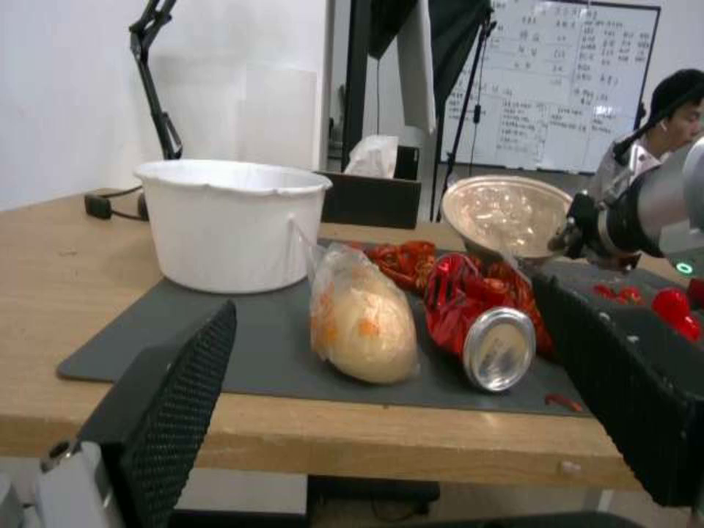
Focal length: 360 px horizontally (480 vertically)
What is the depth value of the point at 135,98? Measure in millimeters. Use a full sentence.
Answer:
The point at 135,98 lies at roughly 753 millimeters from the camera.
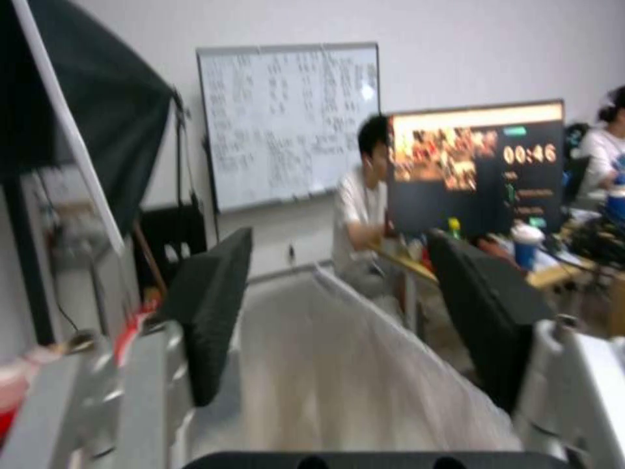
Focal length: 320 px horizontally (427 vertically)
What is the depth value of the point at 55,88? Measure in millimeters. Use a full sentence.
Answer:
The point at 55,88 lies at roughly 910 millimeters from the camera.
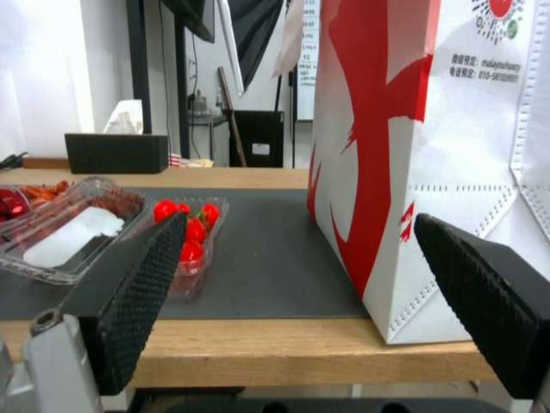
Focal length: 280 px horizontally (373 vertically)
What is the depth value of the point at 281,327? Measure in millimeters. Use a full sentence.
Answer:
The point at 281,327 lies at roughly 220 millimeters from the camera.
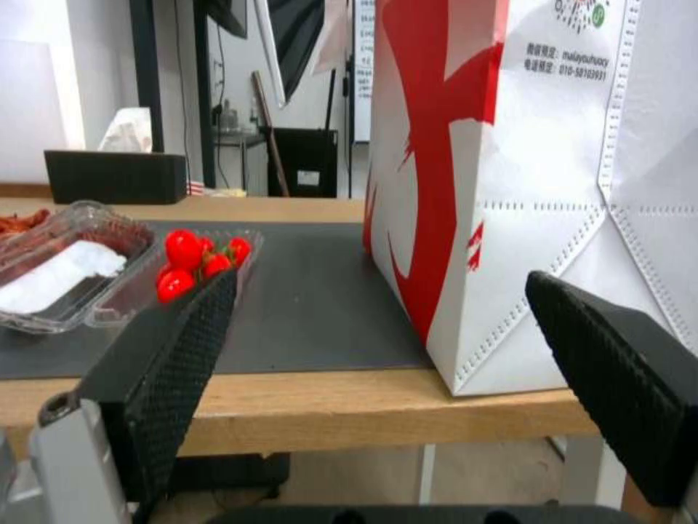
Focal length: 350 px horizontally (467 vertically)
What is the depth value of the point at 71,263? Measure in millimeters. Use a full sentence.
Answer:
The point at 71,263 lies at roughly 324 millimeters from the camera.
